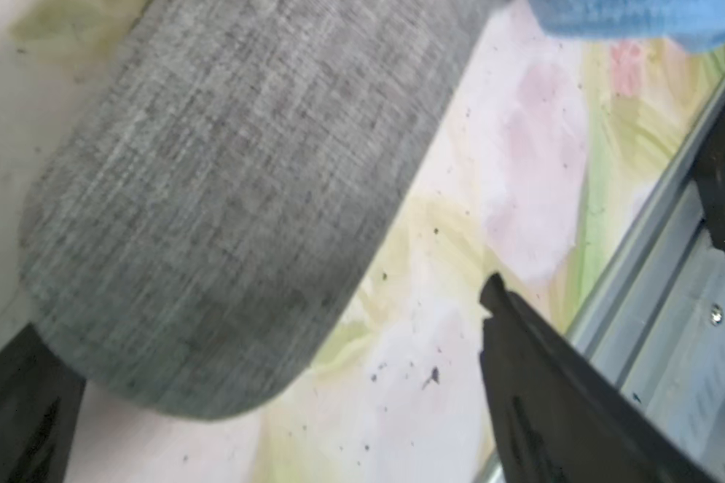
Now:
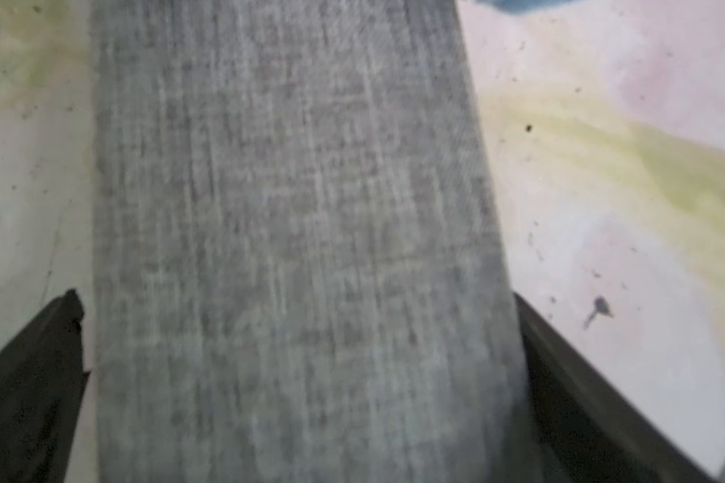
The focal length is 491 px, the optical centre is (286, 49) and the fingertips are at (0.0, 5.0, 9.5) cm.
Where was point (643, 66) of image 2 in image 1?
[501, 209]
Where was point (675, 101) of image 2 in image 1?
[508, 239]
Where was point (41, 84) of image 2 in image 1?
[105, 54]
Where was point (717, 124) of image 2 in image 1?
[522, 262]
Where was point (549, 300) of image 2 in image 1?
[409, 364]
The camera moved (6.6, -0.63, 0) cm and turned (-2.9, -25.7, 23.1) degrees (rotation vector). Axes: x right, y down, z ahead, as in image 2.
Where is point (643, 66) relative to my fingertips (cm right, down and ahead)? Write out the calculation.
Same point in image 1: (501, 209)
Lens distortion: small
Corrected for the turn = (501, 209) rotated by (2.9, 25.7, -23.1) degrees = (918, 51)
Parallax in x = 918 − 643 = 275 px
Pixels from centre = 918 − 286 = 632 px
Depth = (focal length × move right − pixels from centre × move ahead) ÷ parallax = (491 × 6.6 − 632 × 0) ÷ 275 = (3240.6 − 0) ÷ 275 = 3240.6 ÷ 275 = 11.8 cm
Right of the camera = (x − centre x) × depth ÷ focal length = (643 − 286) × 11.8 ÷ 491 = 8.6 cm
Down from the camera = (y − centre y) × depth ÷ focal length = (66 − 49) × 11.8 ÷ 491 = 0.4 cm
Offset = (right, down, depth) − fingertips = (8.6, 0.4, 11.8) − (0.0, 5.0, 9.5) = (8.6, -4.6, 2.3) cm
If I closed now, would that point be between the fingertips? no
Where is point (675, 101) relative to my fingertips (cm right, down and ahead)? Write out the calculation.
Same point in image 1: (508, 239)
Lens distortion: small
Corrected for the turn = (508, 239) rotated by (2.9, 25.7, -23.1) degrees = (951, 88)
Parallax in x = 951 − 675 = 276 px
Pixels from centre = 951 − 286 = 665 px
Depth = (focal length × move right − pixels from centre × move ahead) ÷ parallax = (491 × 6.6 − 665 × 0) ÷ 276 = (3240.6 − 0) ÷ 276 = 3240.6 ÷ 276 = 11.7 cm
Right of the camera = (x − centre x) × depth ÷ focal length = (675 − 286) × 11.7 ÷ 491 = 9.3 cm
Down from the camera = (y − centre y) × depth ÷ focal length = (101 − 49) × 11.7 ÷ 491 = 1.2 cm
Offset = (right, down, depth) − fingertips = (9.3, 1.2, 11.7) − (0.0, 5.0, 9.5) = (9.3, -3.8, 2.2) cm
If I closed now, would that point be between the fingertips? no
